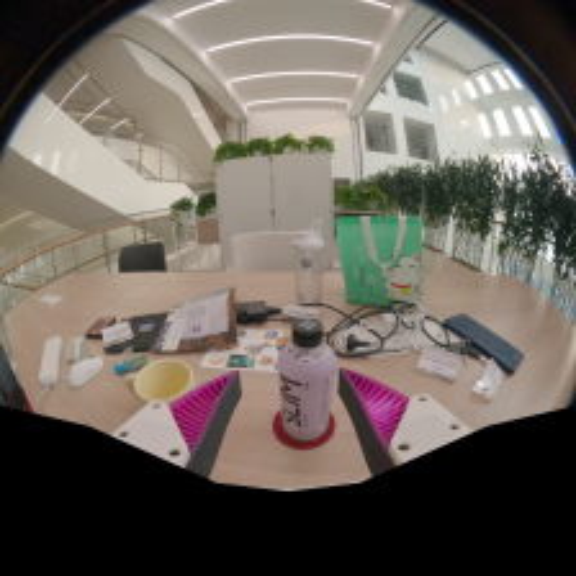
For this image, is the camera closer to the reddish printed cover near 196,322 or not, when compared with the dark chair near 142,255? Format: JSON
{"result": true}
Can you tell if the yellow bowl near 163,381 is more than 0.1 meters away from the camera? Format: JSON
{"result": true}
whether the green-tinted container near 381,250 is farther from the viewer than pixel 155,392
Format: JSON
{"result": true}
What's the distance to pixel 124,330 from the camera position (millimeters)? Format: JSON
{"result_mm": 460}
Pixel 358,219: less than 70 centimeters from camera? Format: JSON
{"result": true}
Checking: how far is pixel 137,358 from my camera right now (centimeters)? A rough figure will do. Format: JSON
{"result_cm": 38}
